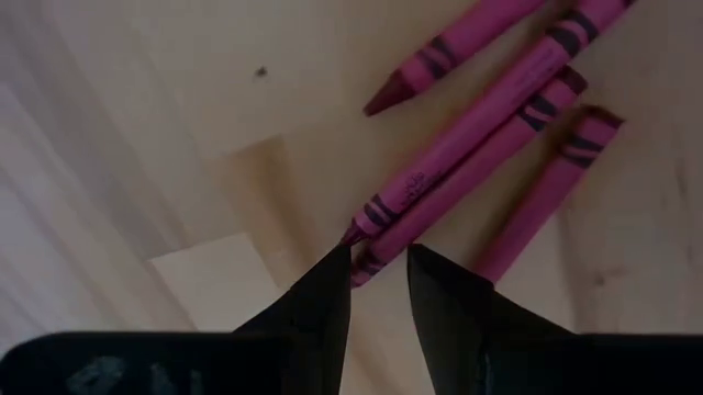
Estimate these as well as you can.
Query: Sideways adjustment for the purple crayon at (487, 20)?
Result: right by 1.9 centimeters
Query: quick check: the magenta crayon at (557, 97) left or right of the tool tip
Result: right
